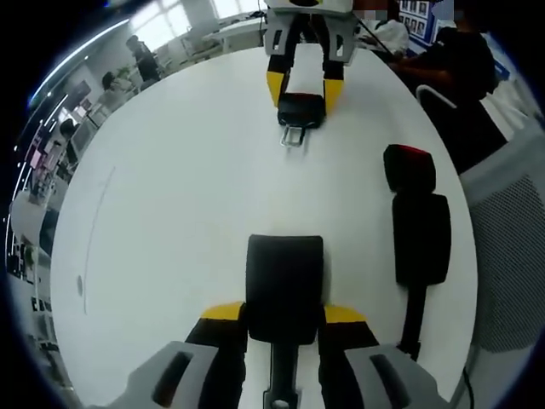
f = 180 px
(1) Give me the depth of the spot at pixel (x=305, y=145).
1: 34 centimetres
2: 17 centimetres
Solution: 2
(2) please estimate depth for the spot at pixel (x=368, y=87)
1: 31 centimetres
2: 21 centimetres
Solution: 2
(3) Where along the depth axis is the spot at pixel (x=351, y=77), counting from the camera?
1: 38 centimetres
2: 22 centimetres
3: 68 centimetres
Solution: 2
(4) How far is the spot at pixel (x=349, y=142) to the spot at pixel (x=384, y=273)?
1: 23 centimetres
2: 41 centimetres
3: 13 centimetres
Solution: 3
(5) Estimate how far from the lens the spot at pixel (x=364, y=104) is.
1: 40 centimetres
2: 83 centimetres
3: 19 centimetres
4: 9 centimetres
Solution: 3
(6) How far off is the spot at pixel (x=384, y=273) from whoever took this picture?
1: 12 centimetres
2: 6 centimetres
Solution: 1
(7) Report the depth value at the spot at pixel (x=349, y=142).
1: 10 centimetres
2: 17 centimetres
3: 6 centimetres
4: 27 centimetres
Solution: 2
